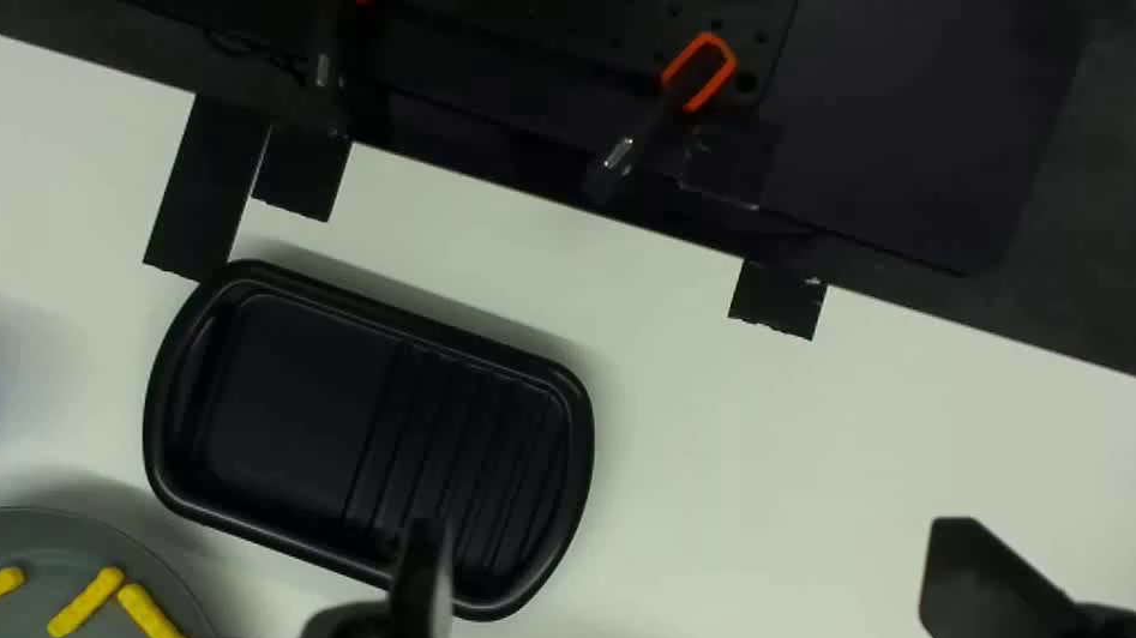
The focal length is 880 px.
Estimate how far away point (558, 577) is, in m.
0.52
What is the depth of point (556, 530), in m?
0.50
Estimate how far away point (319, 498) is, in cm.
53.2
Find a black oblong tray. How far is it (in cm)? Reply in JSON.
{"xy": [347, 421], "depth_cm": 52.9}
